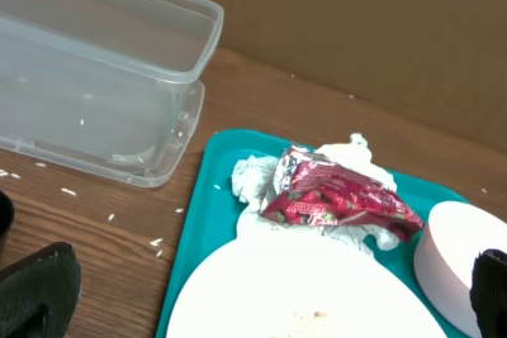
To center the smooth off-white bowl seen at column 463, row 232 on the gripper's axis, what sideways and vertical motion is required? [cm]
The gripper should go 15.1 centimeters to the right and 15.7 centimeters down.
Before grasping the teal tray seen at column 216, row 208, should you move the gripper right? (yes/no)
no
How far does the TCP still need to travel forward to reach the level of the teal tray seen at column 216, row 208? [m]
That'd be 0.196 meters.
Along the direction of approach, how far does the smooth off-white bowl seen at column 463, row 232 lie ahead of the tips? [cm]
The smooth off-white bowl seen at column 463, row 232: 19.0 centimeters.
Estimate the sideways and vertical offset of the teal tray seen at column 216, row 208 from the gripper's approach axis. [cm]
The alignment correction needed for the teal tray seen at column 216, row 208 in the tool frame is 5.0 centimeters to the left and 13.7 centimeters down.
